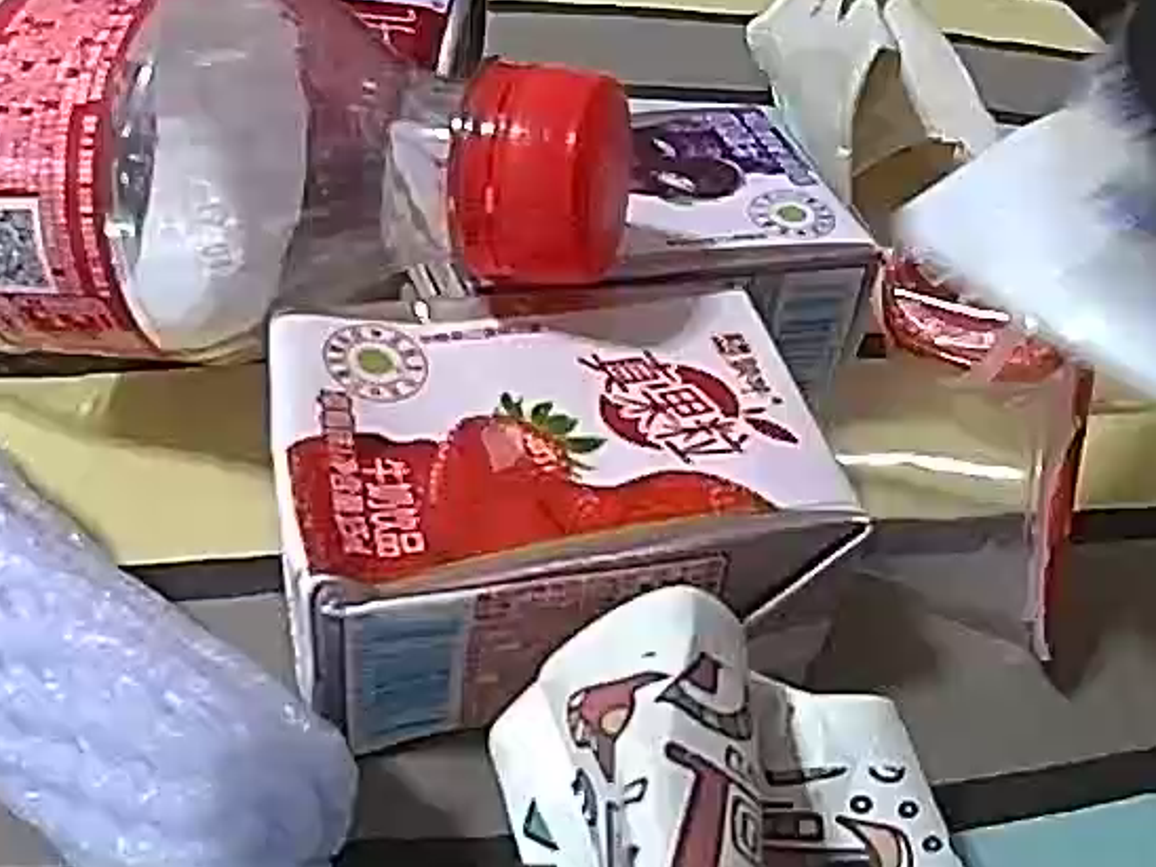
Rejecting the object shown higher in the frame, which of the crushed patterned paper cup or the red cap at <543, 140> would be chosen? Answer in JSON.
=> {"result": "the crushed patterned paper cup"}
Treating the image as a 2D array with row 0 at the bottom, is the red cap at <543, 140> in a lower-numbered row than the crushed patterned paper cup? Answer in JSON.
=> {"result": "no"}
